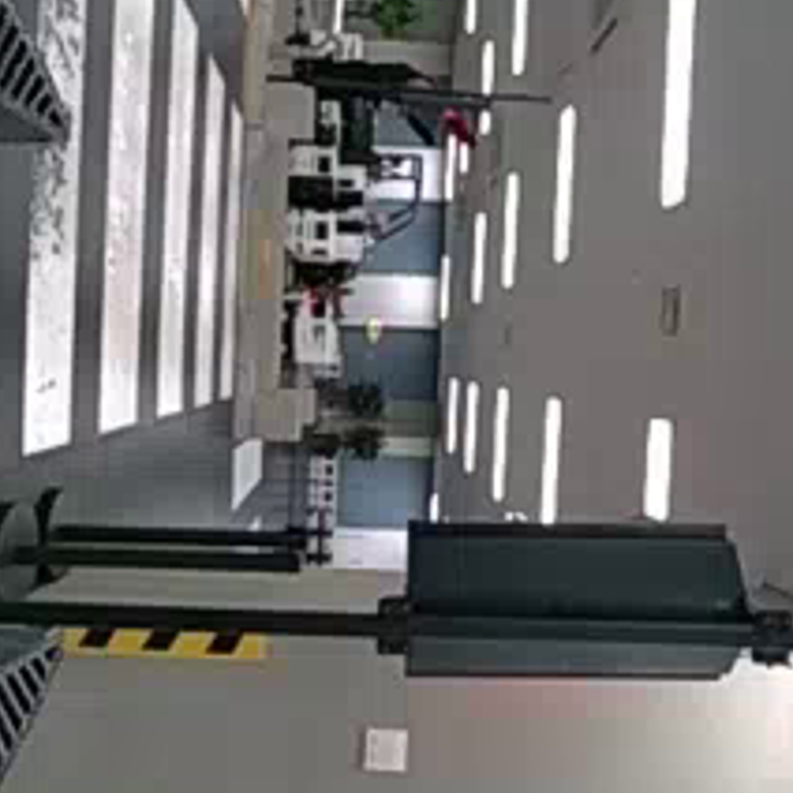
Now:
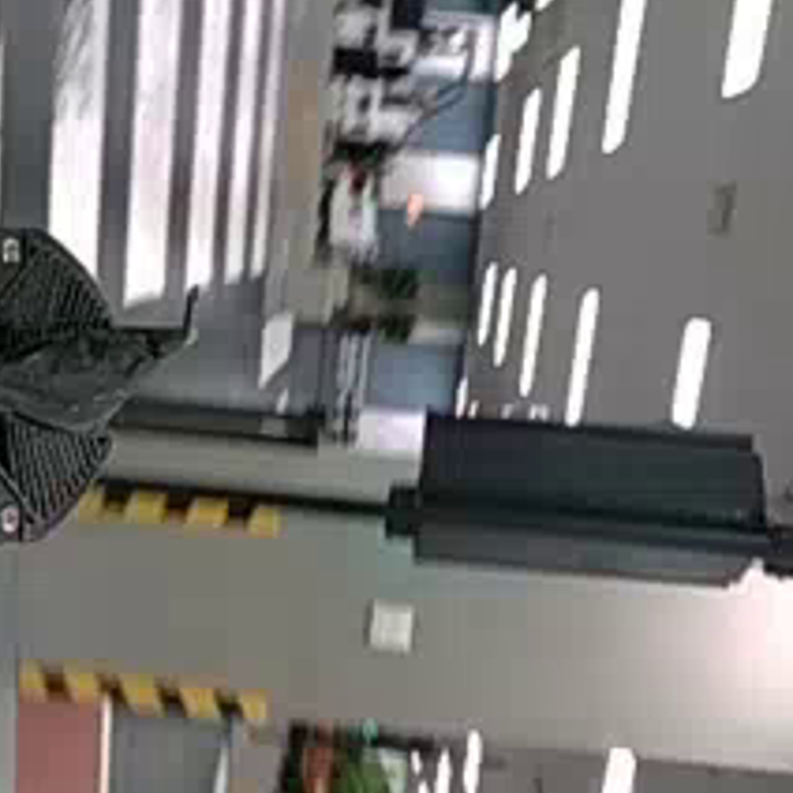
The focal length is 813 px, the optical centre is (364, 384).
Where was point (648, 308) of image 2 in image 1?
[612, 411]
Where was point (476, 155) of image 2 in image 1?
[432, 272]
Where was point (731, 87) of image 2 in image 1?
[668, 199]
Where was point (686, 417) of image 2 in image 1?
[658, 511]
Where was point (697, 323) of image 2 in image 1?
[659, 423]
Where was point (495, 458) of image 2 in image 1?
[479, 564]
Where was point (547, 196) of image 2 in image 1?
[503, 307]
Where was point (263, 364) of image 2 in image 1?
[236, 487]
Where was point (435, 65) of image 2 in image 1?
[386, 192]
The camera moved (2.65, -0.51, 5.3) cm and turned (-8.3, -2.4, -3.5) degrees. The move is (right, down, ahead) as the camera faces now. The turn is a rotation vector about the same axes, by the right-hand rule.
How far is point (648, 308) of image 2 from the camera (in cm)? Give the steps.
Match in image 1: (612, 411)
Lens distortion: small
Corrected for the turn = (612, 411) rotated by (8.3, 2.4, 3.5) degrees = (652, 309)
Disparity in x = 652 − 648 = 4 px, too small to triangulate
Depth ≈ 493.7 cm
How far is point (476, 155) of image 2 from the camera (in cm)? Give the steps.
Match in image 1: (432, 272)
Lens distortion: small
Corrected for the turn = (432, 272) rotated by (8.3, 2.4, 3.5) degrees = (480, 154)
Disparity in x = 480 − 476 = 4 px, too small to triangulate
Depth ≈ 831.6 cm
